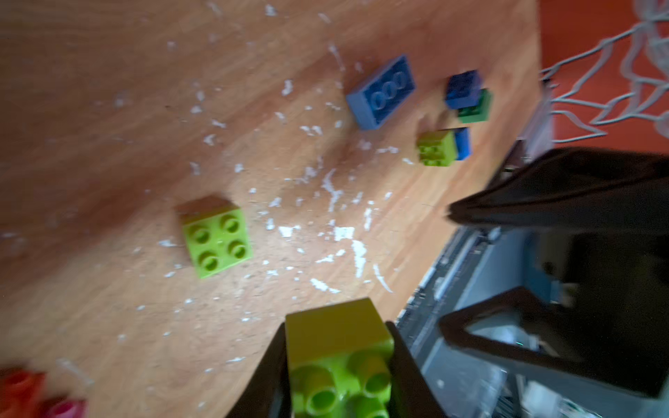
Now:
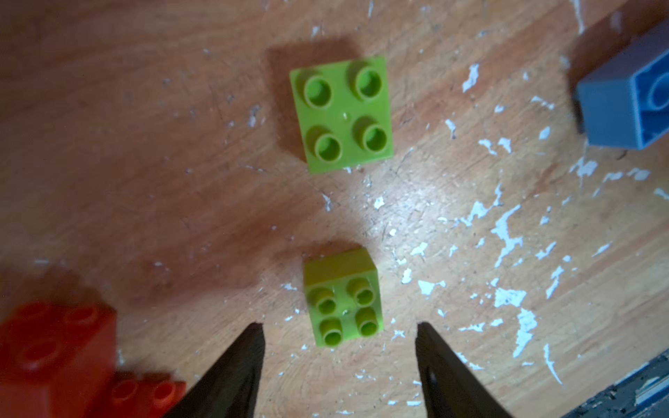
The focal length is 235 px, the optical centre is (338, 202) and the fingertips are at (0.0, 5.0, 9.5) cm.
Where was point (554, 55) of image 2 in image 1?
[332, 80]
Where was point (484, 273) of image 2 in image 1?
[324, 216]
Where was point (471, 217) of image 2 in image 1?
[307, 177]
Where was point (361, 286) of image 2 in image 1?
[230, 218]
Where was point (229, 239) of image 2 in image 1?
[97, 205]
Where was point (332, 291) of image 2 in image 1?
[206, 226]
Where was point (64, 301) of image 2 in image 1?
out of view
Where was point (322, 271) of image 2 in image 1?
[197, 218]
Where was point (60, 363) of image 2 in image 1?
out of view
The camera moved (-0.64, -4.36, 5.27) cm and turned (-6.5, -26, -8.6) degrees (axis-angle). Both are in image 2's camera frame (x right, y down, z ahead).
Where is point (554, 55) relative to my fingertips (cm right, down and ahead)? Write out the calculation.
In image 1: (332, 80)
Lens distortion: small
Without the rotation = (332, 80) rotated by (6.5, 26, 8.6) degrees = (475, 35)
Shift in x = 475 - 554 = -79 px
Pixels from centre = 475 - 338 = 137 px
Depth = (focal length * move right - pixels from centre * move ahead) / shift = (235 * (-0.64) - 137 * 5.27) / (-79) = (-150.4 - 721.99) / (-79) = -872.39 / (-79) = 11.0 cm
Right of the camera ≈ 10.2 cm
Down from the camera ≈ -6.5 cm
From the fingertips = (right, down, depth) - fingertips = (10.2, -6.5, 11.0) - (0.0, 5.0, 9.5) = (10.2, -11.5, 1.5) cm
Is that point where the fingertips would close? no
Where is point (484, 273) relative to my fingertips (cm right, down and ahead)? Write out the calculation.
In image 1: (324, 216)
Lens distortion: small
Without the rotation = (324, 216) rotated by (6.5, 26, 8.6) degrees = (435, 195)
Shift in y = 195 - 273 = -78 px
Pixels from centre = 195 - 202 = -7 px
Depth = (focal length * move down - pixels from centre * move ahead) / shift = (235 * (-4.36) - (-7) * 5.27) / (-78) = (-1024.6 - (-36.89)) / (-78) = -987.71 / (-78) = 12.7 cm
Right of the camera ≈ 8.0 cm
Down from the camera ≈ 3.6 cm
From the fingertips = (right, down, depth) - fingertips = (8.0, 3.6, 12.7) - (0.0, 5.0, 9.5) = (8.0, -1.4, 3.2) cm
Is that point where the fingertips would close? no
